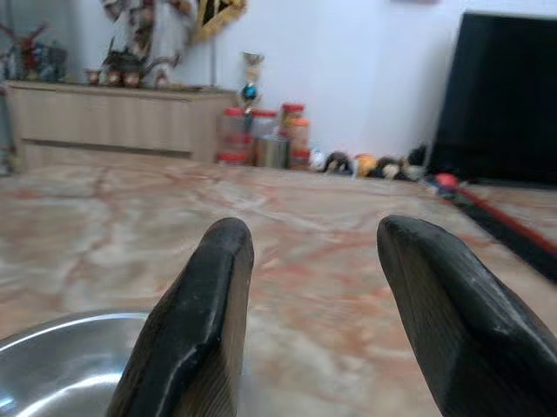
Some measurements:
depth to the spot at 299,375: 0.246 meters
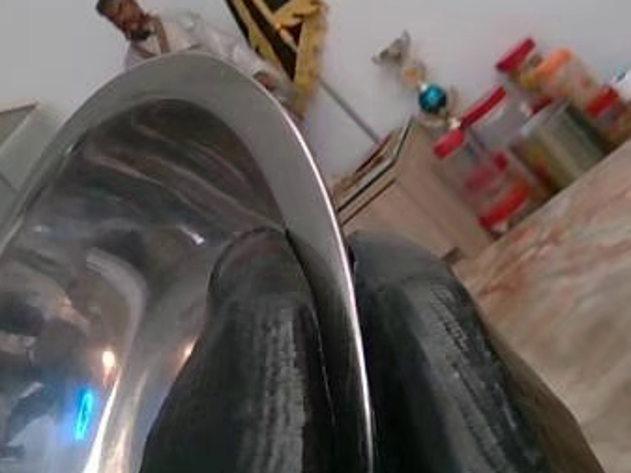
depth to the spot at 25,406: 0.197 meters
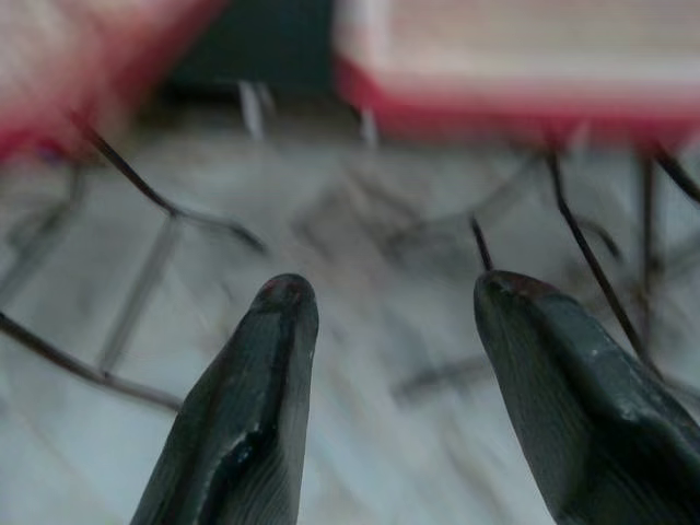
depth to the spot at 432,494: 0.762 meters
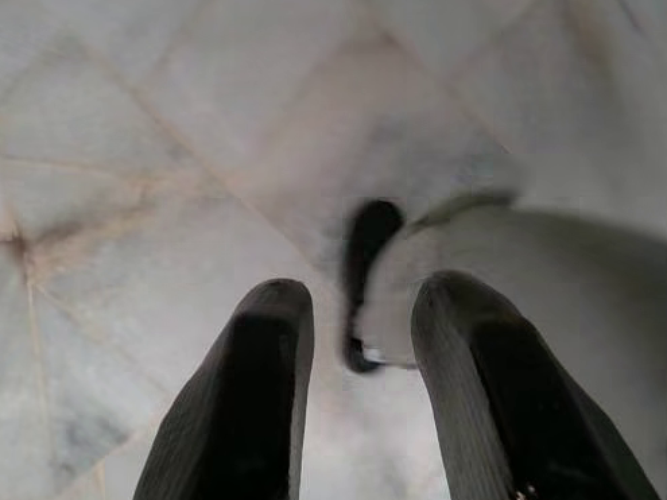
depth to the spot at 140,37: 0.621 meters
